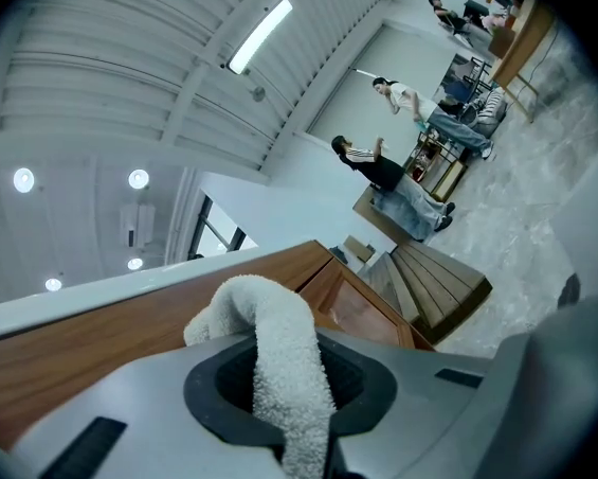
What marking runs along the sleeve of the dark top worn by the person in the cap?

White stripes

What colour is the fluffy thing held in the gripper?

It is white.

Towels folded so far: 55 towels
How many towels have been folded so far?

55 towels

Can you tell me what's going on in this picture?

A gripper holds a fluffy white item near a wooden surface, while people stand in the background of a bright room with a ribbed ceiling.

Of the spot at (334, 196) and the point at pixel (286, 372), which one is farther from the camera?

the spot at (334, 196)

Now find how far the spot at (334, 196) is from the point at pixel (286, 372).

115.8 in

